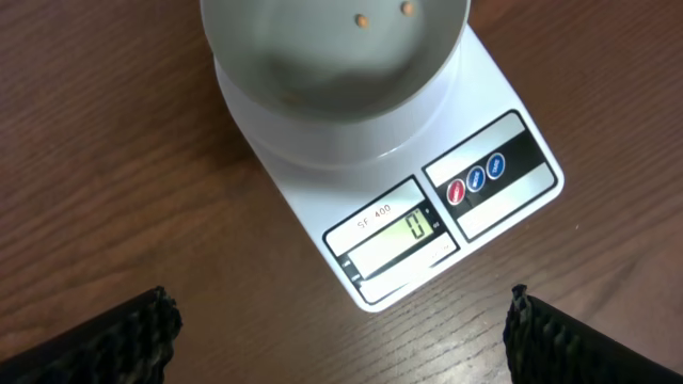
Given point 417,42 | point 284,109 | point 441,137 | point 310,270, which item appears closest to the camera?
point 284,109

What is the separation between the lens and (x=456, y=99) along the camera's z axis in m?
0.208

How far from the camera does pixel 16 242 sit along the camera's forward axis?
24.3 cm

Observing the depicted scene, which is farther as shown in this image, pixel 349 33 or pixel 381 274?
pixel 381 274

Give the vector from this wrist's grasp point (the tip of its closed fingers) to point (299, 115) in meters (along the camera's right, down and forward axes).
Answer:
(-0.019, -0.067, 0.057)

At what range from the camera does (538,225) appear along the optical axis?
227 millimetres

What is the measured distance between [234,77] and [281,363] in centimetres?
18.4

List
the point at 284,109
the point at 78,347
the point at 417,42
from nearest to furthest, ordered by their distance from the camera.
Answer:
the point at 78,347
the point at 284,109
the point at 417,42

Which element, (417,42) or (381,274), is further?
(381,274)

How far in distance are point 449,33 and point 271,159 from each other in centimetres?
11.8

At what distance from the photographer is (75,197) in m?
0.242

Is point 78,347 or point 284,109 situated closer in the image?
point 78,347

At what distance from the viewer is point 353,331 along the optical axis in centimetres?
23.1

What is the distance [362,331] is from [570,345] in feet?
0.574

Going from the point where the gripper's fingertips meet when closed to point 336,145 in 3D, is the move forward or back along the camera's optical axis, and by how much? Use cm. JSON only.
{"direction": "forward", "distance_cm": 7.9}

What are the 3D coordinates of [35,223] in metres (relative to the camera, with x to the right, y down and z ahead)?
(-0.218, 0.022, 0.243)

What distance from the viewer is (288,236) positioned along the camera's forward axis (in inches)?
9.22

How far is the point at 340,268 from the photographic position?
0.213 m

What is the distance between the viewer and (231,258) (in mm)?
236

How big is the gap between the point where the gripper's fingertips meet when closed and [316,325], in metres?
0.149

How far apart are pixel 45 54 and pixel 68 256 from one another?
0.475 ft

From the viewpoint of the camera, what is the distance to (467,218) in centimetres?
21.3

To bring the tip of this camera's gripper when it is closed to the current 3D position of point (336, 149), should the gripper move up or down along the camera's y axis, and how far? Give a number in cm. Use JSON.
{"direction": "up", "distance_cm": 5.5}

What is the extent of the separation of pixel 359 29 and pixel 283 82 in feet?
0.172

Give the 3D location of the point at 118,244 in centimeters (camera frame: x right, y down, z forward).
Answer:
(-15.7, 3.7, 23.9)

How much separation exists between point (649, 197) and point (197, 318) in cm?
31.1

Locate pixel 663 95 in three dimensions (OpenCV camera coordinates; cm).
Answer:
(20.9, -6.3, 22.5)
